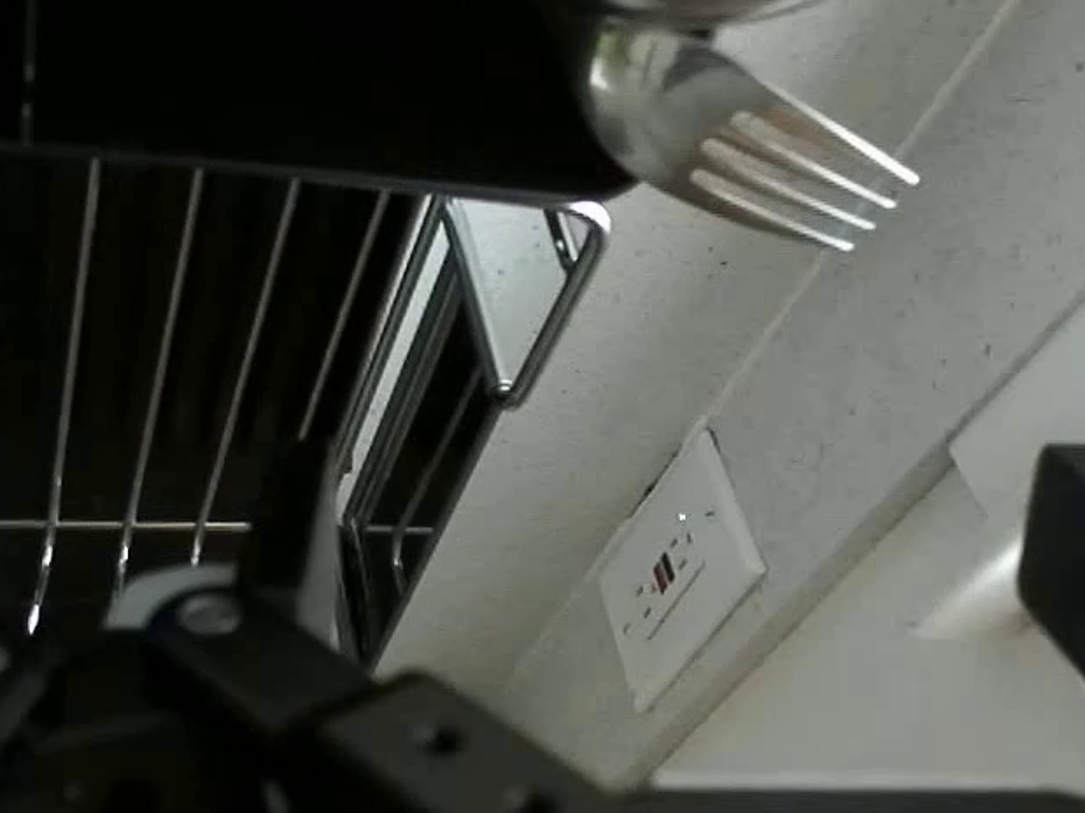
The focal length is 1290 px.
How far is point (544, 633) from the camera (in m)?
0.724
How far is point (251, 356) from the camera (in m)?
0.386
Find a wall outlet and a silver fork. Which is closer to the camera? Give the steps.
Wall outlet: pixel (680, 570), depth ≈ 60.0 cm
Silver fork: pixel (703, 128), depth ≈ 20.1 cm
Depths: 20.1 < 60.0
Closer: silver fork
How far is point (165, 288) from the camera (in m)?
0.362
